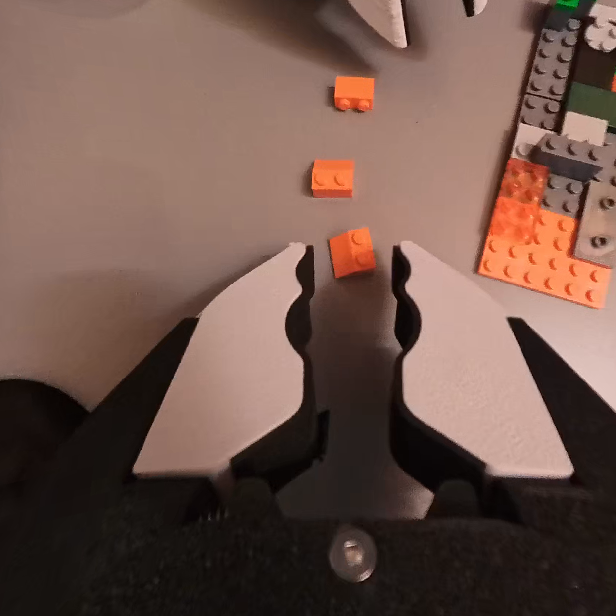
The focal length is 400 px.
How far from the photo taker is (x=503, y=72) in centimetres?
15.6

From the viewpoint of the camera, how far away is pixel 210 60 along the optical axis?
0.574 ft

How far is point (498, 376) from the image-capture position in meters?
0.08

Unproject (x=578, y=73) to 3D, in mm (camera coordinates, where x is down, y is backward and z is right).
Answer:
(-98, -145, 112)

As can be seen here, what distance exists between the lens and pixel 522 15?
156 millimetres

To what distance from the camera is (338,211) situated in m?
0.16

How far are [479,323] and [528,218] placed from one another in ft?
0.27

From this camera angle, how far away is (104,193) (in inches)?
6.93

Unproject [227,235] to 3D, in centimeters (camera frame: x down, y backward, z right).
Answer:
(-3.2, -16.7, -3.2)

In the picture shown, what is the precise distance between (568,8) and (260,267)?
16.2cm

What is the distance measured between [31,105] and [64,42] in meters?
0.03

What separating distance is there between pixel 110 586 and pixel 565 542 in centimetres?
5.8

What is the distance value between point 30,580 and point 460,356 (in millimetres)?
75

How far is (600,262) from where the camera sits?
5.47 inches

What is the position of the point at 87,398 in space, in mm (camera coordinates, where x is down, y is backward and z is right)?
(33, -169, -83)

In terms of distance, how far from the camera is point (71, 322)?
17.3 centimetres

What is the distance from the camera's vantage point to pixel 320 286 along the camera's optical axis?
0.16 m
